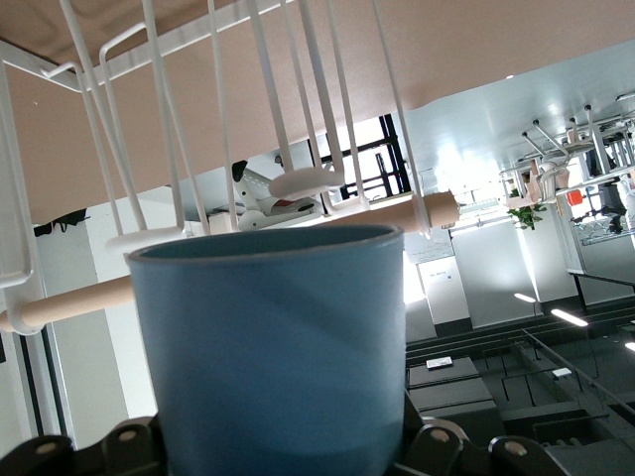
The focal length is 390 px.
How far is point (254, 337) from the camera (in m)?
0.077
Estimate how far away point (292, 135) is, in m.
0.522
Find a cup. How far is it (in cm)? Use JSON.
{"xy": [274, 327], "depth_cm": 7.7}
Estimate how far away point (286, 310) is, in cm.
7.6
